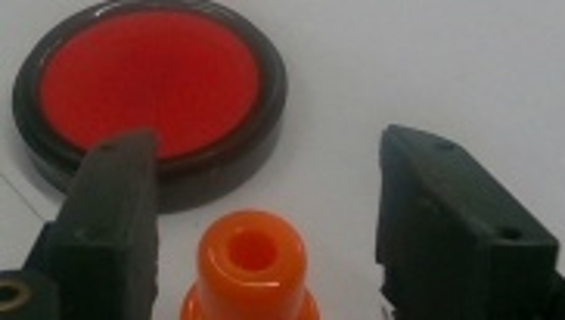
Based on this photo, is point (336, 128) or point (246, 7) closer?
point (336, 128)

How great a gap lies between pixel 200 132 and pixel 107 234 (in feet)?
0.286

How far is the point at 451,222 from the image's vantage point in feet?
0.256

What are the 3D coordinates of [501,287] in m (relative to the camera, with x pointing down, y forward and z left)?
(0.013, 0.073, -0.022)

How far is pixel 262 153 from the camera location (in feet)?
0.535

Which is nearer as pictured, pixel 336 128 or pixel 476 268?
pixel 476 268

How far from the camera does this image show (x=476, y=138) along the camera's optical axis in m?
0.178

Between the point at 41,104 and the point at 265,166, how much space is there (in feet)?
0.188

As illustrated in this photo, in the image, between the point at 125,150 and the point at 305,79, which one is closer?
the point at 125,150

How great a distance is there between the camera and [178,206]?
0.510ft

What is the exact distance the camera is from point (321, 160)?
17.1 cm

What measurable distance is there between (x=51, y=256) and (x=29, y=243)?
0.087m

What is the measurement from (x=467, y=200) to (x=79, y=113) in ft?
0.355

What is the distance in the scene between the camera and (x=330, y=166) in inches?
6.68

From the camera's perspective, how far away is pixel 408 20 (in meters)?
0.208

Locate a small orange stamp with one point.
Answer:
(249, 312)

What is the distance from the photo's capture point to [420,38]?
0.203m

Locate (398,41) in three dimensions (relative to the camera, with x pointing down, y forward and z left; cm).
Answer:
(-3.5, 20.2, -3.3)
